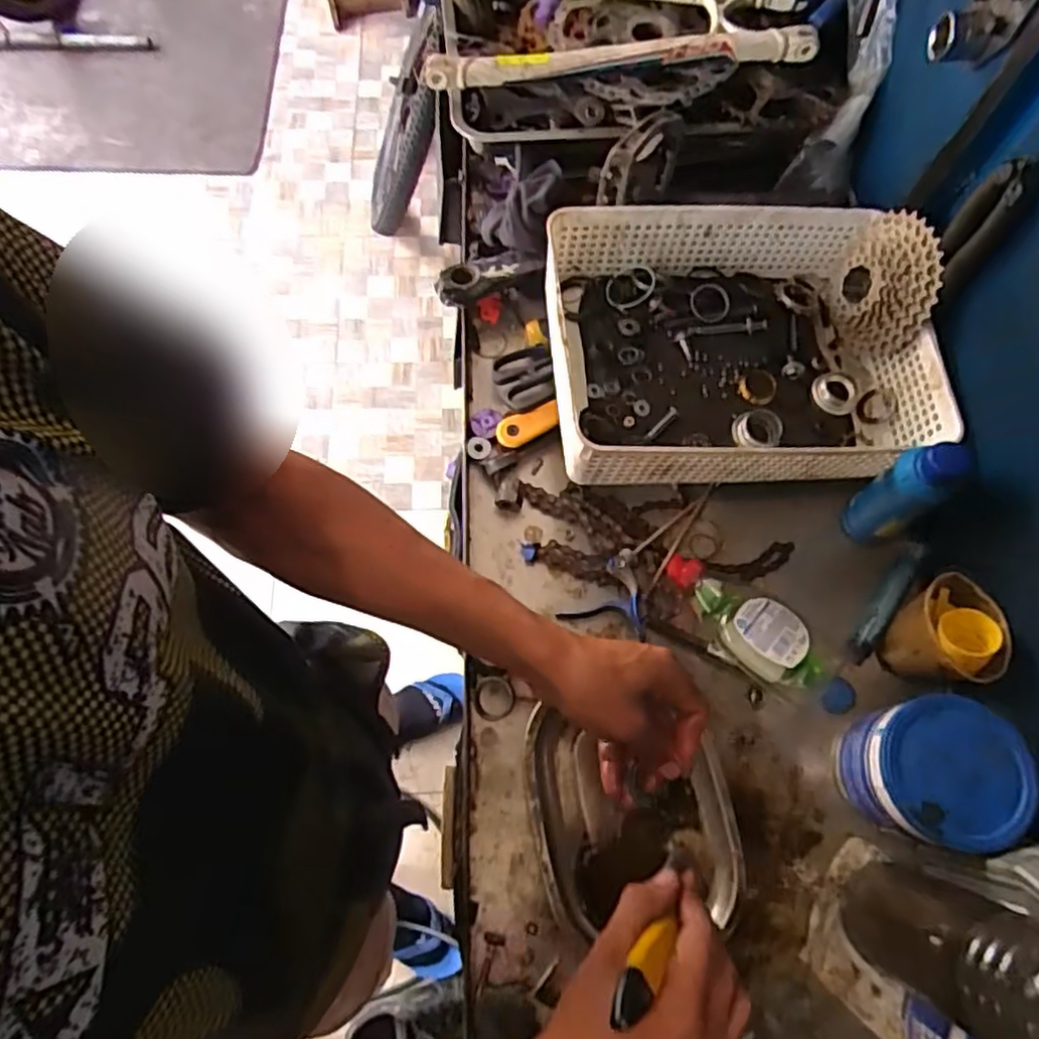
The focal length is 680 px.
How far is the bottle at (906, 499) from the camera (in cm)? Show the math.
Opposite edges: (846, 535), (965, 446)
Actual size ~ 12.6 cm
Size in the image = sqrt((965 - 846)**2 + (535 - 446)**2) = 149 px
Depth = focal length * actual size / size in the image = 680 * 12.6 / 149 = 57.5 cm
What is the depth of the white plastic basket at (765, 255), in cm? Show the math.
Opposite edges: (550, 347), (939, 347)
Actual size ~ 35.2 cm
Size in the image = 939 - 550 = 389 px
Depth = focal length * actual size / size in the image = 680 * 35.2 / 389 = 61.5 cm
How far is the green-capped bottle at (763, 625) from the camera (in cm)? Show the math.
Opposite edges: (693, 587), (816, 672)
Actual size ~ 12.9 cm
Size in the image = sqrt((816 - 693)**2 + (672 - 587)**2) = 150 px
Depth = focal length * actual size / size in the image = 680 * 12.9 / 150 = 58.5 cm
